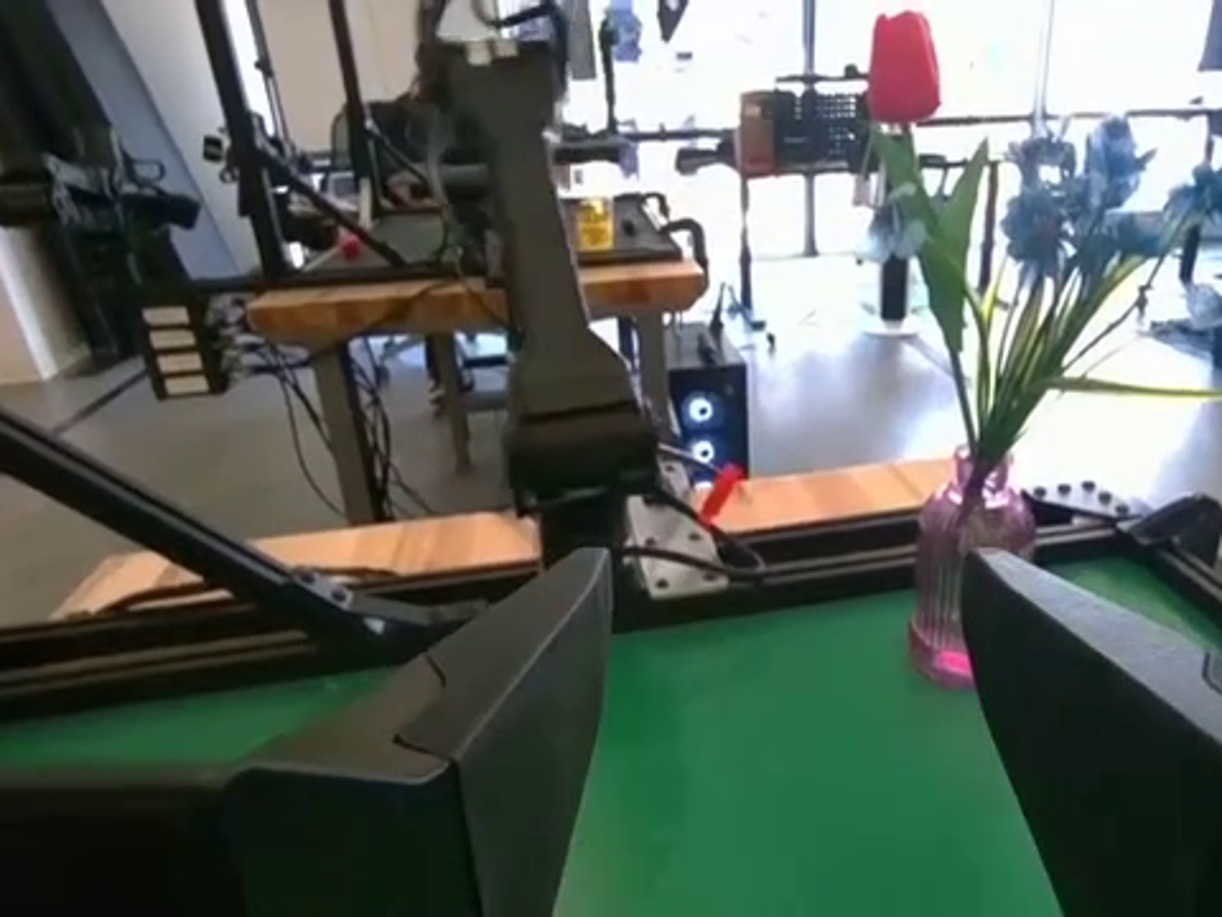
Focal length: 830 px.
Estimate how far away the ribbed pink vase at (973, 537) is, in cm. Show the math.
True span ~ 12.7 cm
Endpoints: (915, 667), (1008, 460)
Apparent span = sqrt((1008 - 915)**2 + (667 - 460)**2) = 227 px
Distance = focal length * true span / apparent span = 830 * 12.7 / 227 = 46.4 cm
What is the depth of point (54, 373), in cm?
356.7
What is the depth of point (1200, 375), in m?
3.297
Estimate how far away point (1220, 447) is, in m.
2.705
